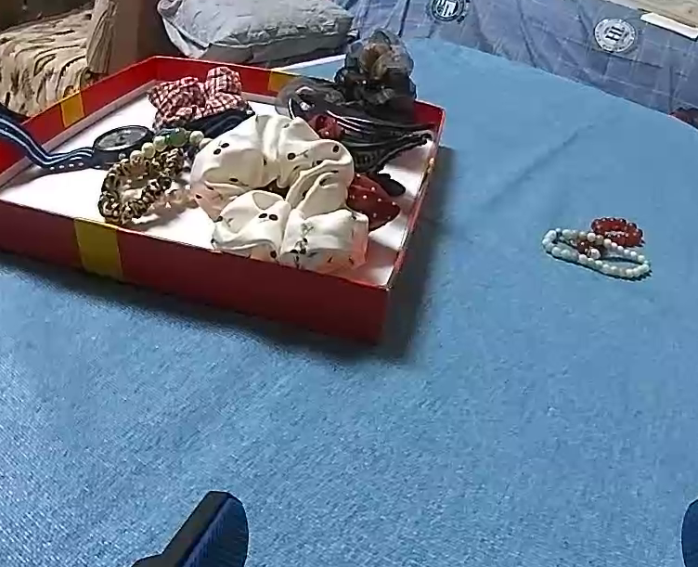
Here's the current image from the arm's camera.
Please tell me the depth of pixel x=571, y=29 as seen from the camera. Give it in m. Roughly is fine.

It's roughly 1.56 m from the lens.

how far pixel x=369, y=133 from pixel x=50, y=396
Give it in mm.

My estimate is 228 mm.

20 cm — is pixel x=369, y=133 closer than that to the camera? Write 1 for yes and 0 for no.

0

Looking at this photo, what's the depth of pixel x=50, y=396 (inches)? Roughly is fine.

The depth is 8 in.

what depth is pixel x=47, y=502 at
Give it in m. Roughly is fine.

It's 0.16 m away.

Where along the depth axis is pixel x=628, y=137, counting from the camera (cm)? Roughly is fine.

55 cm from the camera.

